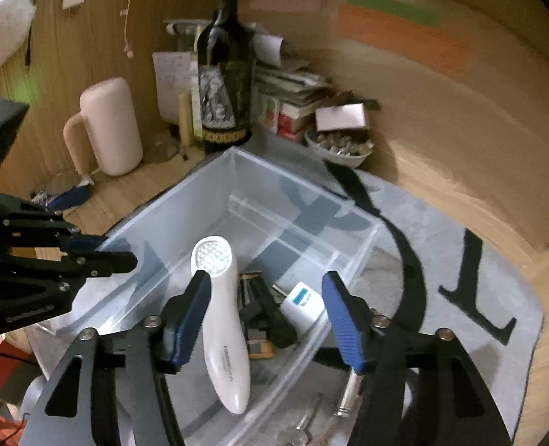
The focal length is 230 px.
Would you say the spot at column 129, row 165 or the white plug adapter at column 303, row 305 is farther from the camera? The spot at column 129, row 165
